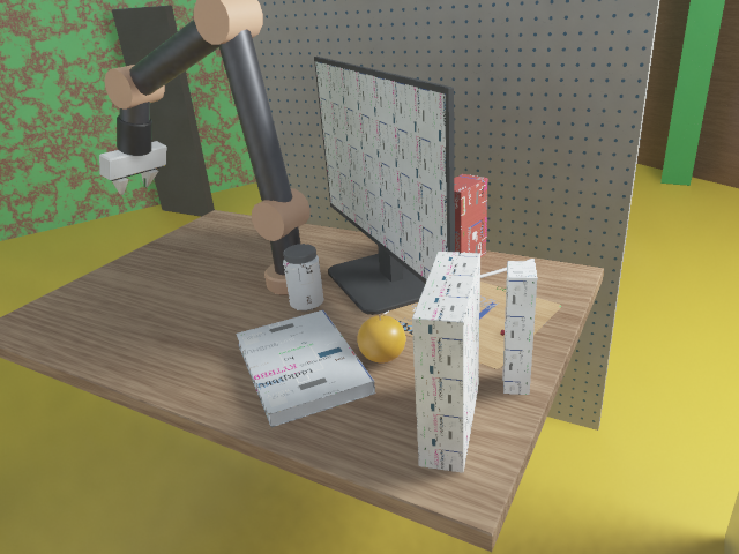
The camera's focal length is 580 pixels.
### Compute the norm of the vector from the monitor at <388, 177> to the box at <519, 326>.
36.7 cm

### For pixel <402, 543> and the book at <303, 367>, which is farther from the camera?
pixel <402, 543>

### What depth would a depth sensor at the camera report for the box at <519, 326>?
77.3 cm

### Estimate the distance between the camera and pixel <217, 413>.
83.7 cm

### How far is the monitor at <388, 177> from me, looking through this camera?
99.8 cm

### Of pixel <392, 466> and pixel <234, 10>, which lies nearer to the camera?
pixel <392, 466>

### how far the jar at <303, 277> from the book at <303, 367>
21.2 cm

### Pixel <234, 10> is how far from pixel <392, 466>?
74.3 cm

